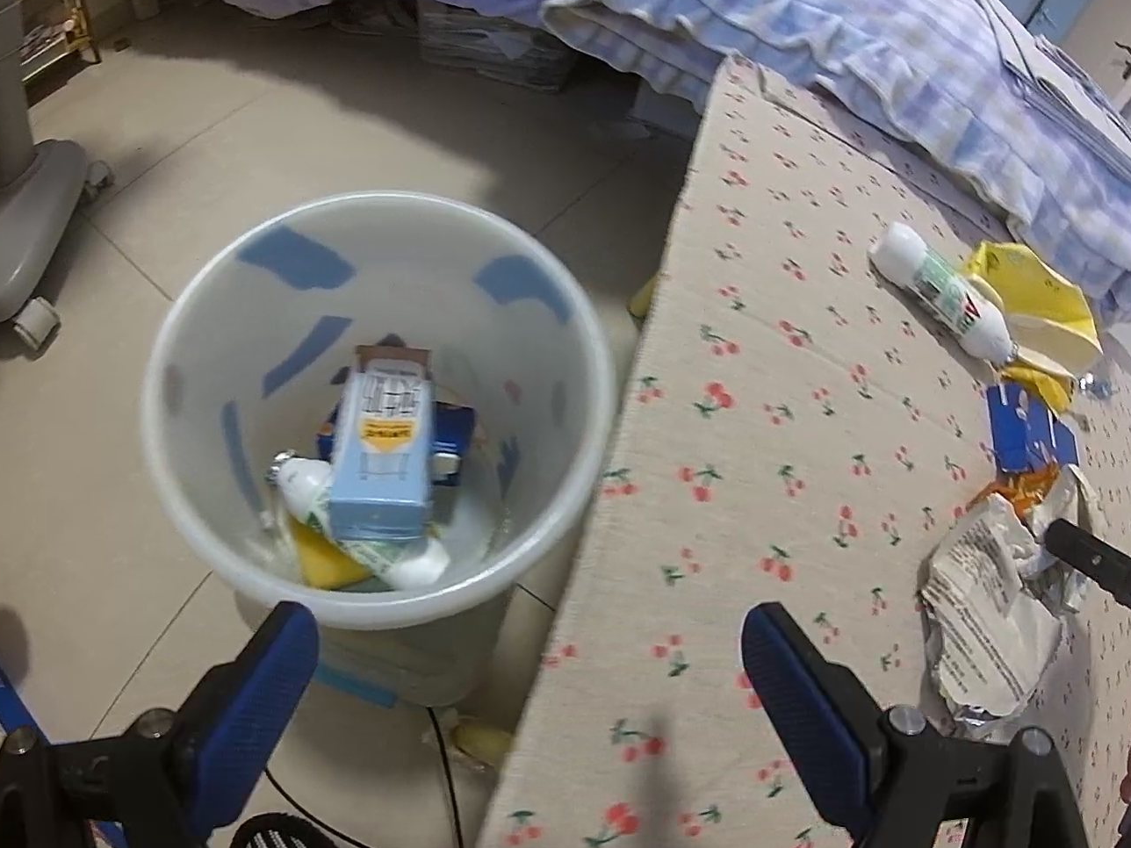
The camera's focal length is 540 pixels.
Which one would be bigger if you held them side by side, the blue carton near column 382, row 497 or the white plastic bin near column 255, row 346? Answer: The white plastic bin.
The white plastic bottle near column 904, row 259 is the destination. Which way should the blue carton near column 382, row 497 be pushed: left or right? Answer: Right.
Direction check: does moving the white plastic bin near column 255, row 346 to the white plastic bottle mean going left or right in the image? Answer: Right.
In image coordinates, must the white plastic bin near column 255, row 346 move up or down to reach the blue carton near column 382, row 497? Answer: Down.
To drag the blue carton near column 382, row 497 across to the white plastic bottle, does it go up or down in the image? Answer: Up.
